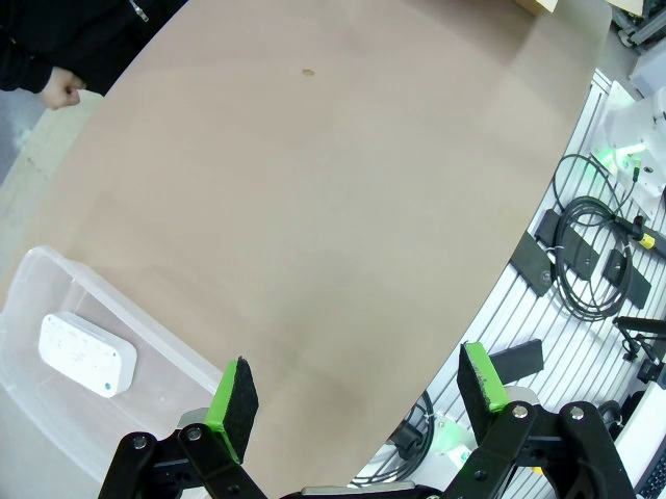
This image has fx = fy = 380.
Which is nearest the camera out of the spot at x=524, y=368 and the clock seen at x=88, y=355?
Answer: The clock seen at x=88, y=355
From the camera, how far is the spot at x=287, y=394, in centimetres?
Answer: 44 cm
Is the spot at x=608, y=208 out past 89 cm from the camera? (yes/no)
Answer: No
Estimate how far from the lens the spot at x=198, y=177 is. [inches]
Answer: 18 in
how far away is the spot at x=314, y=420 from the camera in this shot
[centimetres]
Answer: 44 cm
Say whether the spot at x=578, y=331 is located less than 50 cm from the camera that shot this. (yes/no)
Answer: No
